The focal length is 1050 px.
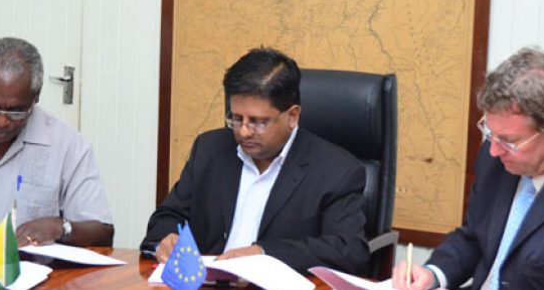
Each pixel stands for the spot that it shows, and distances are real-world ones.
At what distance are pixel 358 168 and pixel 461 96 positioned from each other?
42.7 inches

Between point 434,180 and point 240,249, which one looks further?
point 434,180

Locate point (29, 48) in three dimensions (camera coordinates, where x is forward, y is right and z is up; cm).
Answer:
(302, -70, 28)

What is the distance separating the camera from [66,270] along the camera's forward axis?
8.88ft

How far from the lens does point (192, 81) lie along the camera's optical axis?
454 centimetres

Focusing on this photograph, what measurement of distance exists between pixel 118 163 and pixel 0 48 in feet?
6.22

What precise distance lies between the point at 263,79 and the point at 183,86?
1696 millimetres

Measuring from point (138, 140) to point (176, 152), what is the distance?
0.77 ft

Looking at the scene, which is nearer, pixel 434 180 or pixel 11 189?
pixel 11 189

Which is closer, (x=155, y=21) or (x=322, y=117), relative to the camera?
(x=322, y=117)

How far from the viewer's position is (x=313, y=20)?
4.20 metres

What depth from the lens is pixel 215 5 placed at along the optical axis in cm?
445

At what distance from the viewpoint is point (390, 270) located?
10.7 feet

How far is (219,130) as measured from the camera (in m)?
3.20

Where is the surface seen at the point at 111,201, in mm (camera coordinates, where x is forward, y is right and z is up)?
(4873, -748, -264)

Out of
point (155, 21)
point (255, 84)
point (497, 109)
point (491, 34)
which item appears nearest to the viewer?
point (497, 109)

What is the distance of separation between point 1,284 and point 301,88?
123 centimetres

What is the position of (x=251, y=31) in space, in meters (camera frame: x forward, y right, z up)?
(4.36, -0.08, 0.47)

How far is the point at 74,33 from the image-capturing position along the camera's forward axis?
4872mm

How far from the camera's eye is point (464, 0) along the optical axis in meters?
3.92

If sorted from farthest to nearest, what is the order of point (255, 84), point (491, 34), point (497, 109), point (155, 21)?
point (155, 21) → point (491, 34) → point (255, 84) → point (497, 109)

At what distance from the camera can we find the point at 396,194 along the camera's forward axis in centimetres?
412

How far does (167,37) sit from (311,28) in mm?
721
